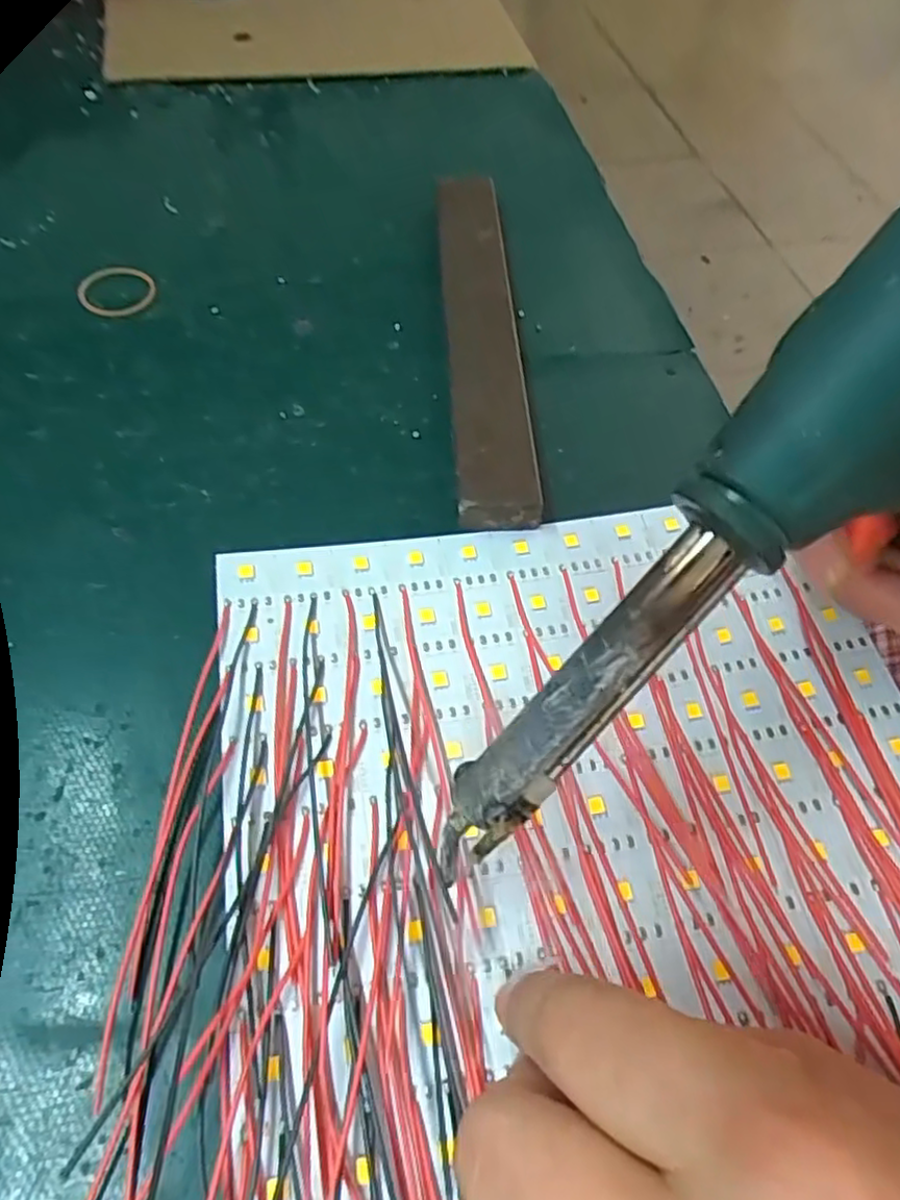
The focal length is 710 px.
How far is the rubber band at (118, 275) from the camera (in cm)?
31.3
